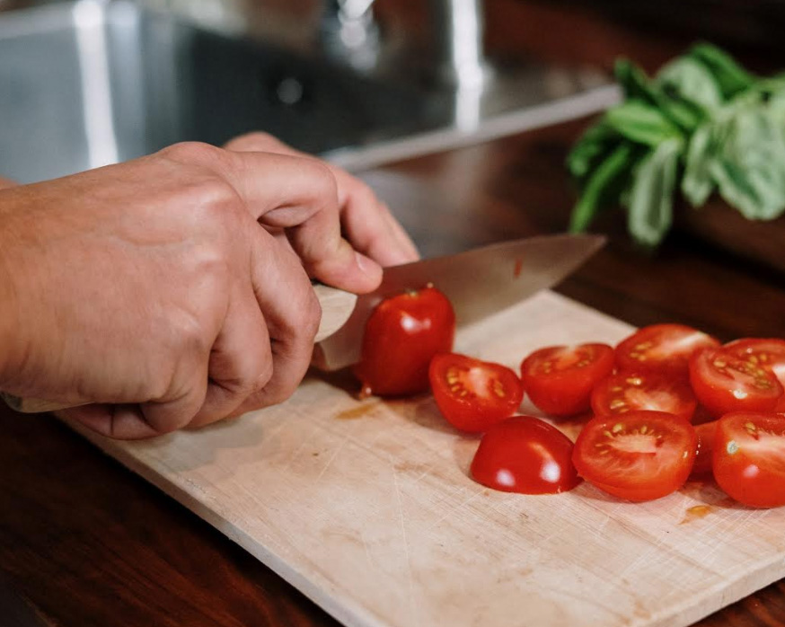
For the cherry tomato at (x=636, y=454), the width is 3.8cm.
The length of the whole tomato at (x=404, y=342) is about 4.4cm.
The distance separating the whole tomato at (x=404, y=342) and the cherry tomato at (x=636, y=454) is roughly 10.0cm.
